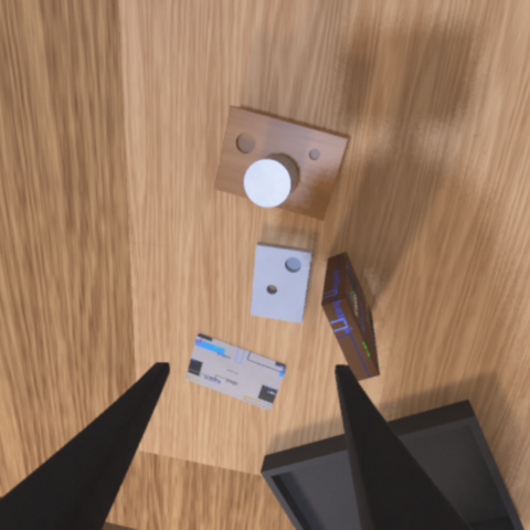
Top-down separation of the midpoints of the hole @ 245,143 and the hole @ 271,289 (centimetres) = 12
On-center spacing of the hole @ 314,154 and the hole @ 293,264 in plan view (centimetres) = 9
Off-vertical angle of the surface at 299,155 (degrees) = 90
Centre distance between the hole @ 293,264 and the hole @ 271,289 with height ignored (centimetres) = 3
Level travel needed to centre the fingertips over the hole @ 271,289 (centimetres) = 7
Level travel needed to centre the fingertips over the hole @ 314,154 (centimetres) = 5
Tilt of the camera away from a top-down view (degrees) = 23
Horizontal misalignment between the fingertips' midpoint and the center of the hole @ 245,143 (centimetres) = 7
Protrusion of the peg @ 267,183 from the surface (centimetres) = 4
